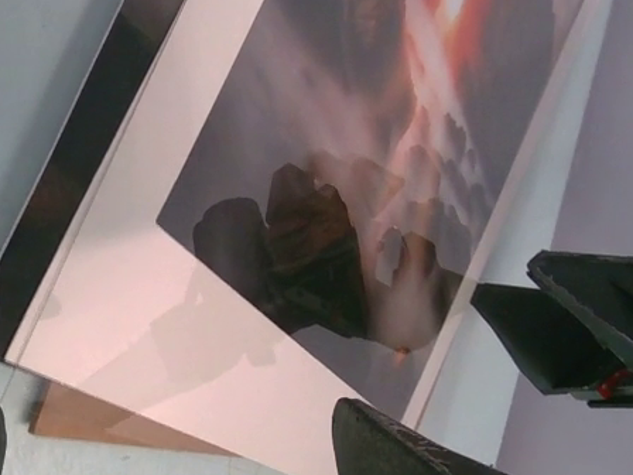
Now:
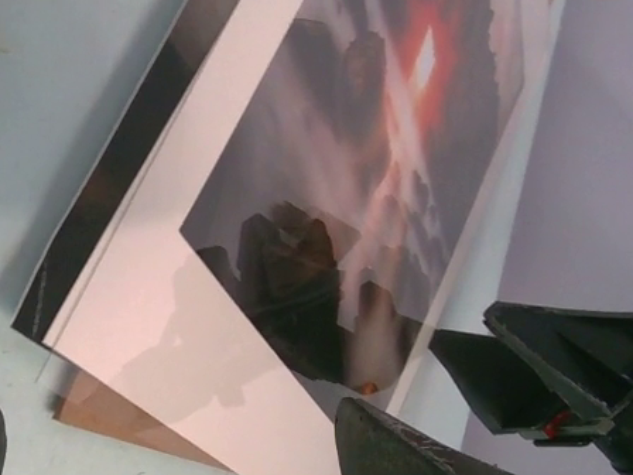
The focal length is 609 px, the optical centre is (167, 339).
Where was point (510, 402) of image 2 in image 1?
[563, 359]
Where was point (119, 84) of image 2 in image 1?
[65, 72]
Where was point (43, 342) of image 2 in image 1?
[4, 359]
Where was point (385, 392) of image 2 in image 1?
[420, 352]
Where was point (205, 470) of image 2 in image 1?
[205, 455]
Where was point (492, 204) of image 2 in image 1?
[546, 137]
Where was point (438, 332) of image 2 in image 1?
[480, 286]
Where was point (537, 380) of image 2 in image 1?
[586, 335]
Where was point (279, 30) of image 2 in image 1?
out of view
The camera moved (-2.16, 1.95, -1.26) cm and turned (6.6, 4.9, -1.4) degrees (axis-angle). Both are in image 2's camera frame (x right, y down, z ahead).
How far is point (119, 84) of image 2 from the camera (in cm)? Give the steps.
In image 1: (65, 72)
Lens distortion: small
With the camera's turn undone = (65, 72) rotated by (-6.6, -4.9, 1.4) degrees = (22, 145)
Shift in x = 22 - 119 = -97 px
Pixels from centre = 22 - 167 = -145 px
Depth = (focal length · move right - pixels from centre · move ahead) / shift = (609 · (-2.16) - (-145) · (-1.26)) / (-97) = (-1315.44 - 182.7) / (-97) = -1498.14 / (-97) = 15.4 cm
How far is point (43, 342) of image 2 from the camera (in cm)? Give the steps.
In image 1: (4, 359)
Lens distortion: small
With the camera's turn undone = (4, 359) rotated by (-6.6, -4.9, 1.4) degrees = (-57, 427)
Shift in x = -57 - 43 = -100 px
Pixels from centre = -57 - 167 = -224 px
Depth = (focal length · move right - pixels from centre · move ahead) / shift = (609 · (-2.16) - (-224) · (-1.26)) / (-100) = (-1315.44 - 282.24) / (-100) = -1597.68 / (-100) = 16.0 cm
